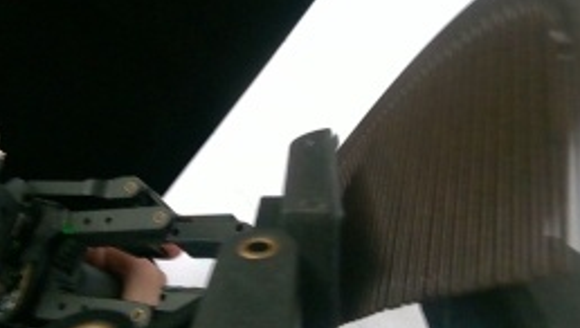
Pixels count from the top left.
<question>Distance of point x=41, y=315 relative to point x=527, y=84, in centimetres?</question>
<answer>approx 20.1 centimetres</answer>
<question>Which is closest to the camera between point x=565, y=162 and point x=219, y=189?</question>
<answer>Point x=565, y=162 is nearer the lens.</answer>
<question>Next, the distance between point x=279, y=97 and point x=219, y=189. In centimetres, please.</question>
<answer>It's about 10.6 centimetres.</answer>
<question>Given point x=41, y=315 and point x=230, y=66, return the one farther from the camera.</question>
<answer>Point x=230, y=66 is more distant.</answer>
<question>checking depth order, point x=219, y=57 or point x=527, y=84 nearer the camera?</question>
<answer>The closer one is point x=527, y=84.</answer>
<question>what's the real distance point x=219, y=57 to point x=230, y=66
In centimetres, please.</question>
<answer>Best guess: 3.3 centimetres.</answer>
